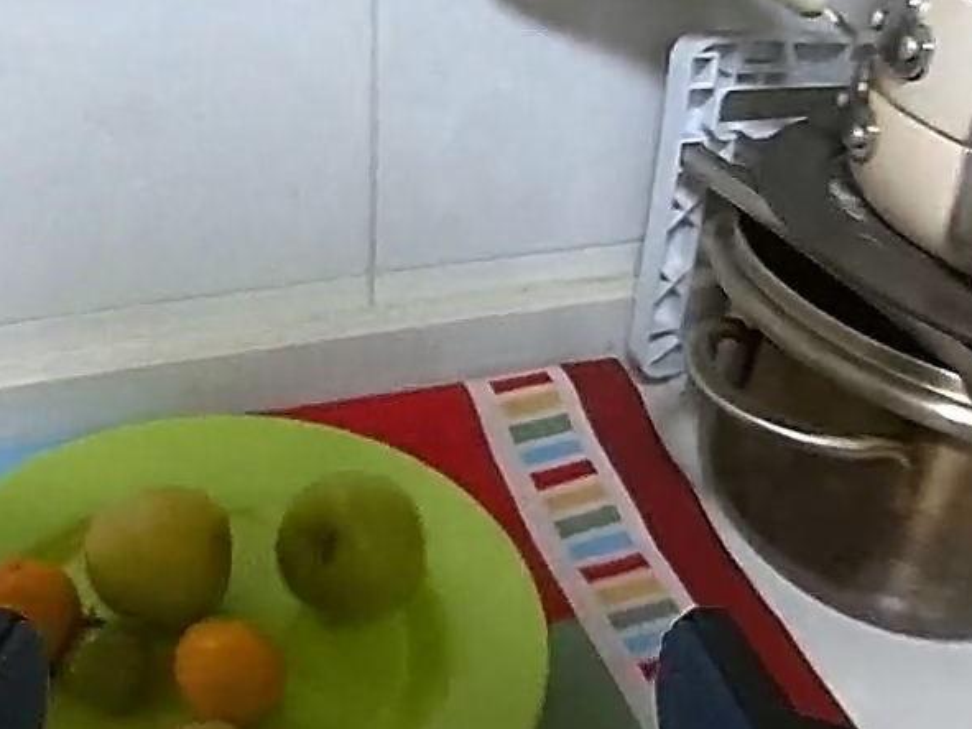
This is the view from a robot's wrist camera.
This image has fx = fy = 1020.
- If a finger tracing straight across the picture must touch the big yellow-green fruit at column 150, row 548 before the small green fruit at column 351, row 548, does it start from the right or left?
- left
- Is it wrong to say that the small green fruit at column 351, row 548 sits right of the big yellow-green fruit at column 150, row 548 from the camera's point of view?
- no
